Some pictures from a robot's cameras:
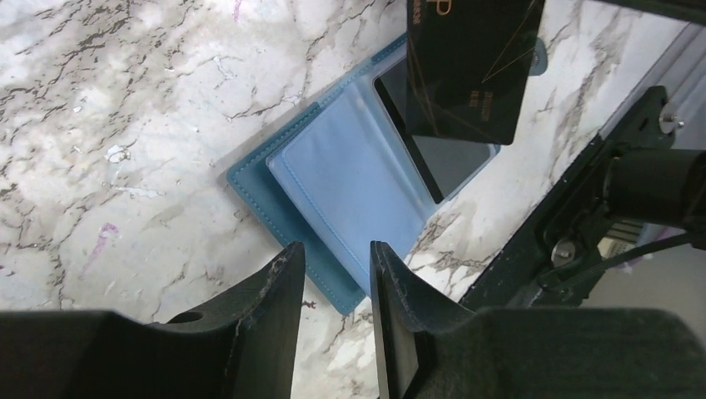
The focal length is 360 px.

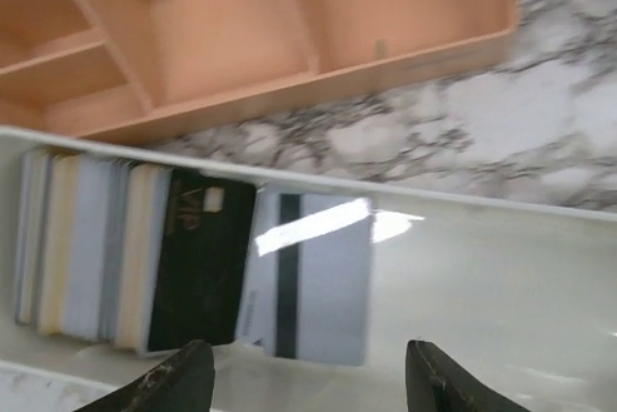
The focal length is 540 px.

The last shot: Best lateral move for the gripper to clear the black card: right.
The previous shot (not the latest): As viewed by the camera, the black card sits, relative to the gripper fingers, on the right.
